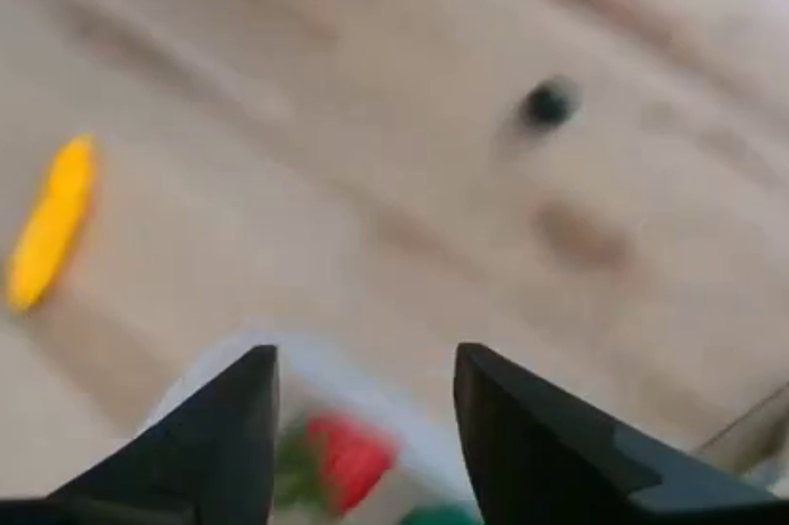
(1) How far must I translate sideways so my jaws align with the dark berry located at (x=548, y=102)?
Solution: It's 6.6 cm right.
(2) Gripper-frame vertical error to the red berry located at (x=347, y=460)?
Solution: Move the gripper 8.3 cm down.
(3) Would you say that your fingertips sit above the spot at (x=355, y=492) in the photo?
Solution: Yes.
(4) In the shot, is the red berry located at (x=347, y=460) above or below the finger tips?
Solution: In the shot, the red berry located at (x=347, y=460) is below the finger tips.
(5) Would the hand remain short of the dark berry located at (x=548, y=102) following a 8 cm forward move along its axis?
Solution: Yes
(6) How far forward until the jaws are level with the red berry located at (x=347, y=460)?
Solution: 8.2 cm along the approach axis.
